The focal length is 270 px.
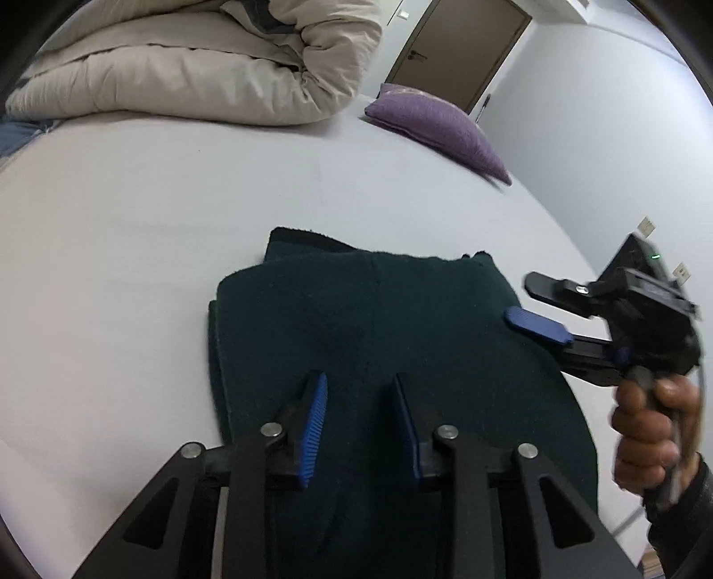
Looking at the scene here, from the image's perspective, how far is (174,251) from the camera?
0.481 feet

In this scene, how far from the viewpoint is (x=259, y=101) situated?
27.2 cm

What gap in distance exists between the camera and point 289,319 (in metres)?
0.121

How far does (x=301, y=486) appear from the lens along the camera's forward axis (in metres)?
0.060

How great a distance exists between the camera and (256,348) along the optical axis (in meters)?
0.111

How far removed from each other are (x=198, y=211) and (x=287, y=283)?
0.117 meters

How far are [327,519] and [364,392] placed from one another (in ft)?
0.186

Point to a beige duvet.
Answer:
[187, 62]

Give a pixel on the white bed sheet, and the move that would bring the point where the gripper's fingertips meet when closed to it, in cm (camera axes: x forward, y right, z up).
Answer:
[133,222], offset (1.4, -16.6, 9.6)

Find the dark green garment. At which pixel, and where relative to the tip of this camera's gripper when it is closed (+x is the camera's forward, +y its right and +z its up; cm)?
(379,338), offset (-0.5, 1.1, 1.9)

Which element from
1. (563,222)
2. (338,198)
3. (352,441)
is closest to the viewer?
(352,441)

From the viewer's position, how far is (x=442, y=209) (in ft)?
1.123

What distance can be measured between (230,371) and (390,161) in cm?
39.6

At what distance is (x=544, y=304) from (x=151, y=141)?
1.797 ft

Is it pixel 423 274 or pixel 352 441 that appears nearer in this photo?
pixel 352 441

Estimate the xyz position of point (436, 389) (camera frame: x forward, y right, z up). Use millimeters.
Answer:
(119, 38, -41)

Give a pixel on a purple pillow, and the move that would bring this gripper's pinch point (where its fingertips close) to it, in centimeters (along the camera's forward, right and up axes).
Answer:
(441, 125), offset (38.7, 20.2, 45.7)

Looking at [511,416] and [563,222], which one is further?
[563,222]

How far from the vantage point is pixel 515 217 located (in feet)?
1.652

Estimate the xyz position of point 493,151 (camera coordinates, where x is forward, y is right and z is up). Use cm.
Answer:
(56.5, 36.1, 40.1)

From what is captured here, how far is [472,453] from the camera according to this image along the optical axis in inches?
2.43
